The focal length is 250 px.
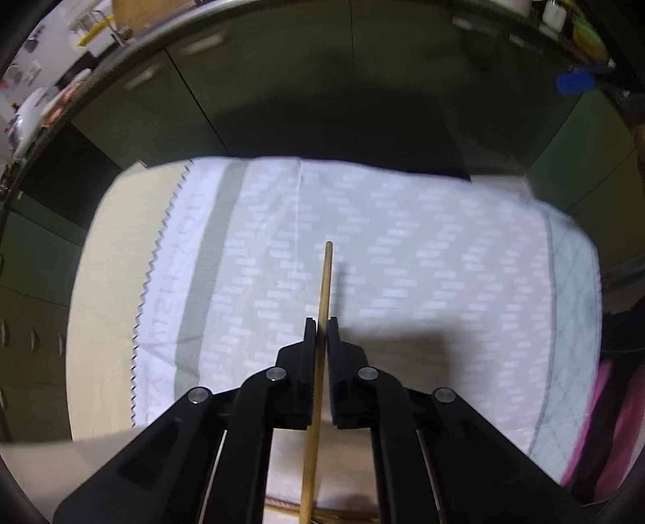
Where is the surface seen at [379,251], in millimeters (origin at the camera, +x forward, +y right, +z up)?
(159, 39, 9)

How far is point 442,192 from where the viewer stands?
16.6 centimetres

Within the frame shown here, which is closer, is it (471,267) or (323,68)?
(471,267)

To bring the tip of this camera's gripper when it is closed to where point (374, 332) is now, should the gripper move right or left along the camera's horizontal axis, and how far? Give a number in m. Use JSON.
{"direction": "right", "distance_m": 0.034}

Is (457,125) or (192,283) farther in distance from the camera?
(457,125)

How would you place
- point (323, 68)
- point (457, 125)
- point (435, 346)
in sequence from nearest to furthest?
point (435, 346) < point (323, 68) < point (457, 125)

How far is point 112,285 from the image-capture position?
7.04 inches

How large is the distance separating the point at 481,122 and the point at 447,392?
89.5cm

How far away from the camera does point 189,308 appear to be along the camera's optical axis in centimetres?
16.3

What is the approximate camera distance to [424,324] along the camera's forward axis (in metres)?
0.143

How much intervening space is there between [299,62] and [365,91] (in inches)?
7.52

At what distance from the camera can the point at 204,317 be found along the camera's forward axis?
6.29 inches

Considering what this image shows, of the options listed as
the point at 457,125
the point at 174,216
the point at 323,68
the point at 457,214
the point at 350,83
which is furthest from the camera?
the point at 457,125

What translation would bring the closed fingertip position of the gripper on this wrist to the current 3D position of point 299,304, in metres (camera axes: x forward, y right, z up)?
(0.025, -0.013, 0.010)

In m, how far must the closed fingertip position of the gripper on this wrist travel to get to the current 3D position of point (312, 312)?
0.024

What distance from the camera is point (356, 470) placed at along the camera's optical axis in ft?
0.392

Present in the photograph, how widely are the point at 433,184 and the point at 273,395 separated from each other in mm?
174

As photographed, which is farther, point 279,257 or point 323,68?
point 323,68

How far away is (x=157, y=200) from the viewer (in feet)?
0.646

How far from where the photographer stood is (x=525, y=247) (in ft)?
0.480

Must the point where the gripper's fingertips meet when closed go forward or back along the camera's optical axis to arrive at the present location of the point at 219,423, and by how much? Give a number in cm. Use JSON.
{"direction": "back", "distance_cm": 6.6}

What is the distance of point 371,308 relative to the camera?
15.0cm

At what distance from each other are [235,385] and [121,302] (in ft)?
0.450

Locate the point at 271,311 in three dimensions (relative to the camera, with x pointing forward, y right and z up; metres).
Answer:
(0.156, -0.032, -0.030)

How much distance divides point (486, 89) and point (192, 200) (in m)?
0.795

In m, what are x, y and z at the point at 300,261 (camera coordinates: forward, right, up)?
(0.163, -0.013, 0.002)

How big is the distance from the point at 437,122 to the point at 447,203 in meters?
0.672
